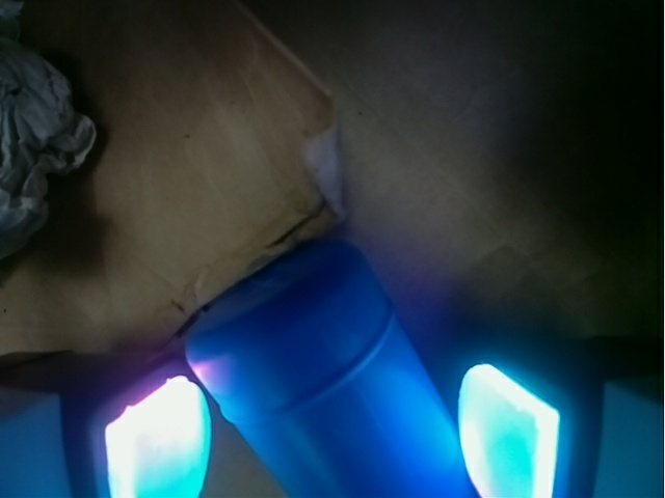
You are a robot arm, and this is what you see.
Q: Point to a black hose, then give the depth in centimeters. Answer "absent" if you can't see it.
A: absent
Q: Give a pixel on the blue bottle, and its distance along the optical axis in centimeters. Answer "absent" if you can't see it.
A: (312, 341), 6.2 cm
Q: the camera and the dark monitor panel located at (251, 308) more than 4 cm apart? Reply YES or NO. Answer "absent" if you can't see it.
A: absent
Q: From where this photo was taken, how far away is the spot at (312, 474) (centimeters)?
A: Relative to the camera, the spot at (312, 474) sits at a depth of 6.6 cm.
